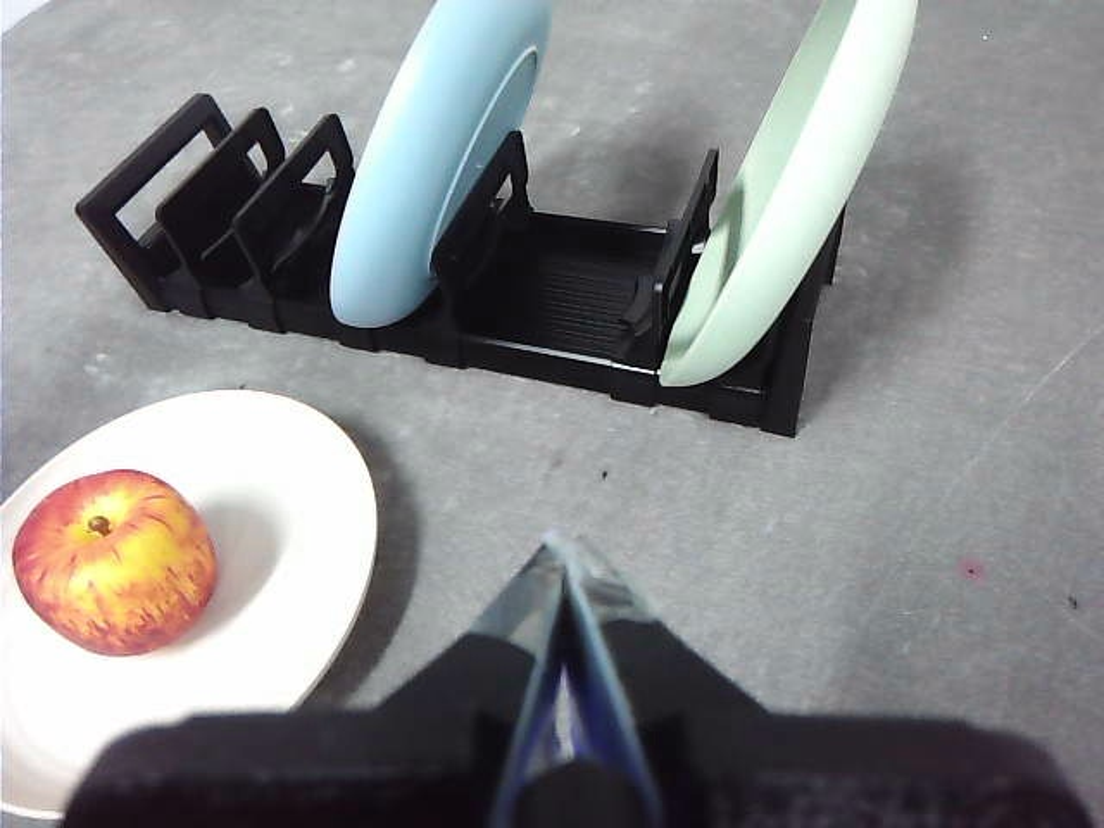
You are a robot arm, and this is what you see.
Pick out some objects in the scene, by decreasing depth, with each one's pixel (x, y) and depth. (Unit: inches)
black dish rack: [249, 237]; 16.6 in
white plate: [287, 501]; 14.9 in
red yellow apple: [116, 561]; 11.8 in
light blue plate: [466, 80]; 11.7 in
light green plate: [821, 125]; 9.4 in

